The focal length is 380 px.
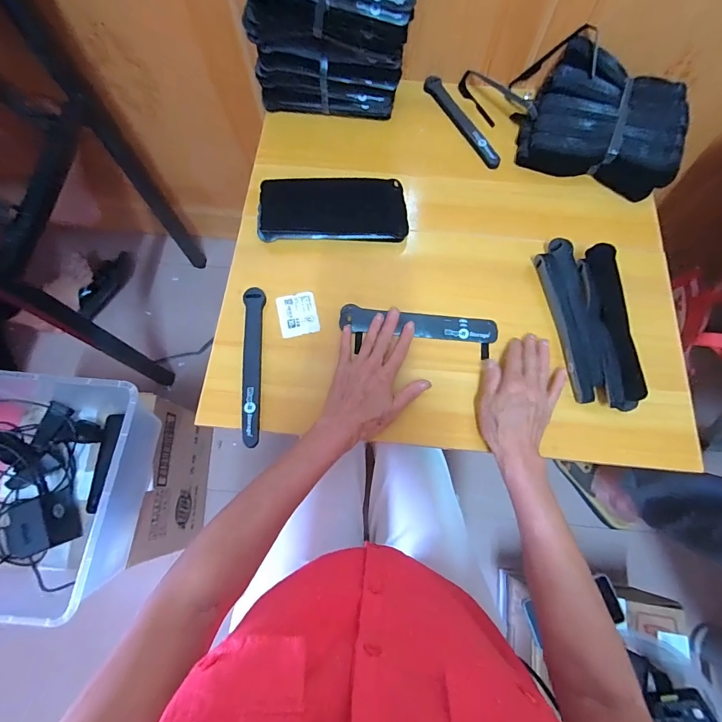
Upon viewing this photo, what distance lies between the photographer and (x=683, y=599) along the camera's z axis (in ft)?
2.844

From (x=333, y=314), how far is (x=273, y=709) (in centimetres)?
38.5

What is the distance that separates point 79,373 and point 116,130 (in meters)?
0.669

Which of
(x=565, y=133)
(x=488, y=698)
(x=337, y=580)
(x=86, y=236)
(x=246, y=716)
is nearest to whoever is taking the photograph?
(x=246, y=716)

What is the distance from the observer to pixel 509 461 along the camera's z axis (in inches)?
15.92

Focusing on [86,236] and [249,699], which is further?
[86,236]

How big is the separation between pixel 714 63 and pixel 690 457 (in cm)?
70.2

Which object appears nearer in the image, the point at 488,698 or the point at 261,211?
the point at 488,698

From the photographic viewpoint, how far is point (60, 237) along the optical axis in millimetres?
896

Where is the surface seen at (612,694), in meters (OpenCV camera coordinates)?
(0.192, 0.255, 0.292)

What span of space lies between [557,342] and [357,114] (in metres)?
0.458

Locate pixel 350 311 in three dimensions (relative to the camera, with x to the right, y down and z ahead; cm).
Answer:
(-1.4, -6.5, 49.9)

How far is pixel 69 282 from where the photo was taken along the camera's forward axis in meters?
0.964

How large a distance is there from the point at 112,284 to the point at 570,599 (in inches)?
47.86

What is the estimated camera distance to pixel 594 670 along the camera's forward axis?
0.304 m

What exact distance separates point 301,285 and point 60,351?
907mm

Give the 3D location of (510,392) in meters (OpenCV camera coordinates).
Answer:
(0.168, 0.035, 0.428)

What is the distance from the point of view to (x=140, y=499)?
2.056 ft

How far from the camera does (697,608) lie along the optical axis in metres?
0.845

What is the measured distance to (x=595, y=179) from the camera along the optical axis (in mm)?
568

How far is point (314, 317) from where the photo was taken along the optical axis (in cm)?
49.9

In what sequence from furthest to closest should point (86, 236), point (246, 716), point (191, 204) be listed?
point (191, 204)
point (86, 236)
point (246, 716)

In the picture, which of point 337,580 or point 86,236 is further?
point 86,236
